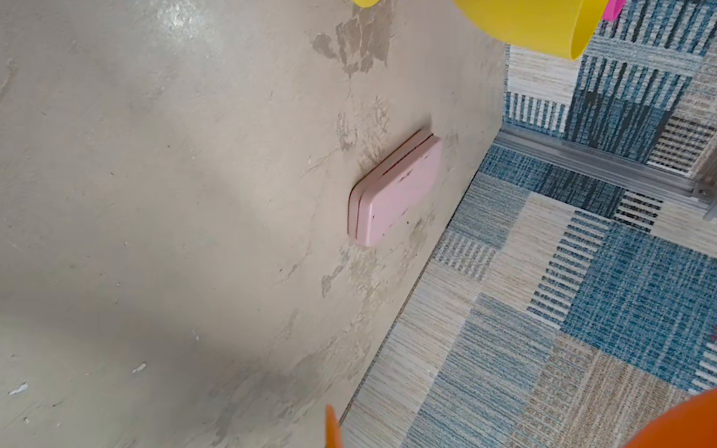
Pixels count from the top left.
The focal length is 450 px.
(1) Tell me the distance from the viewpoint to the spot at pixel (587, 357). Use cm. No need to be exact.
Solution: 75
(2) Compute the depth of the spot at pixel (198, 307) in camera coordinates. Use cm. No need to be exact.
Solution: 33
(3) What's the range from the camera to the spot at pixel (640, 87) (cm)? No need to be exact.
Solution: 72
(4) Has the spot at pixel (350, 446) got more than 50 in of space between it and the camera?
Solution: Nope.
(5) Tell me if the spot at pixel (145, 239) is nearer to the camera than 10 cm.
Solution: Nope.
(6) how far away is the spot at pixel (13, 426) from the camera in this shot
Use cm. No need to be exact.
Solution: 24
